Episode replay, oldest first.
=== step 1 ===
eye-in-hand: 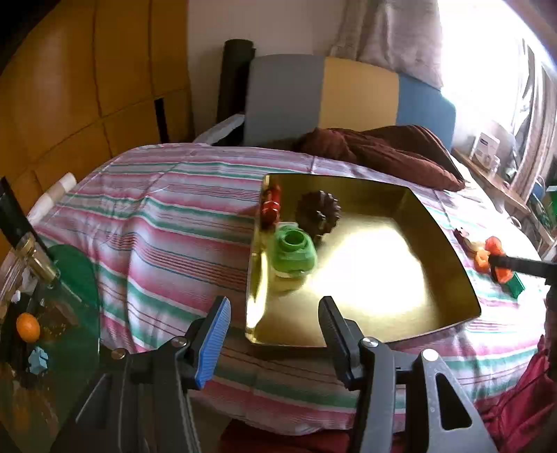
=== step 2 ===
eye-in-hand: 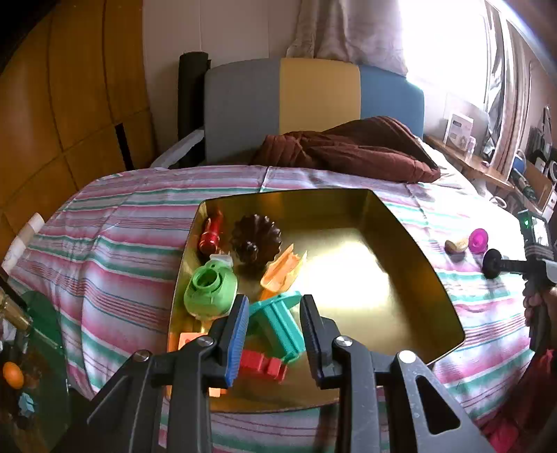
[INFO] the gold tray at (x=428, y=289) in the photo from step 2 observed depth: 19.9 centimetres.
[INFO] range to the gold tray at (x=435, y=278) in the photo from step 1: 25.5 centimetres.
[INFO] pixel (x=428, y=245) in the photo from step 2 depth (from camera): 30.6 centimetres.
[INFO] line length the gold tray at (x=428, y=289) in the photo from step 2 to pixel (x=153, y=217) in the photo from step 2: 46.3 centimetres.
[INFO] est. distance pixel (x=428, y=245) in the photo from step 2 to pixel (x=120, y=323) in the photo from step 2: 49.1 centimetres.
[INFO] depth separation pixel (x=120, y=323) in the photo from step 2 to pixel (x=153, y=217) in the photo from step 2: 16.0 centimetres.
